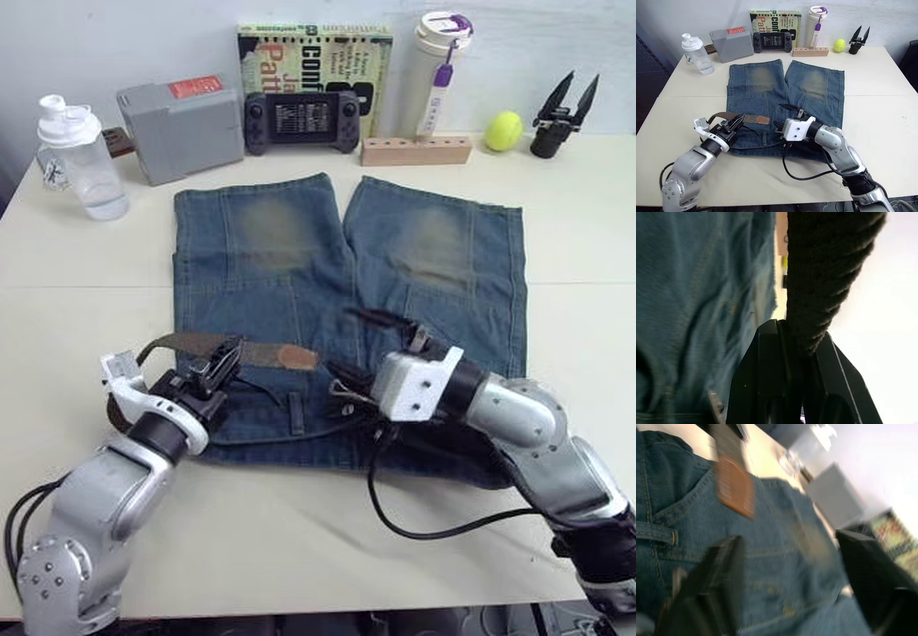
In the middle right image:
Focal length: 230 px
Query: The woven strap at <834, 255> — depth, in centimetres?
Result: 5.4 centimetres
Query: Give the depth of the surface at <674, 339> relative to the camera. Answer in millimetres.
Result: 161 millimetres
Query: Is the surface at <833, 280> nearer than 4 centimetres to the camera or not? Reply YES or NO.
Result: NO
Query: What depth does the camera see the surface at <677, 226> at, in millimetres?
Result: 151 millimetres
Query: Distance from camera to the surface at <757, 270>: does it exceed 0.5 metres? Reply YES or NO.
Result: NO
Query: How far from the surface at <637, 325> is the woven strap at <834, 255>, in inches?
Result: 4.6 inches
